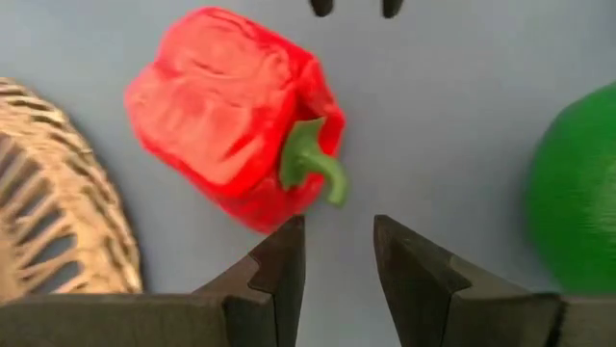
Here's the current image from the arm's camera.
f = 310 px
Prompt: What does the arm have to do, in the gripper's frame, to bring its fingertips to the red pepper, in cm?
Response: left by 3.2; up by 4.1; back by 0.2

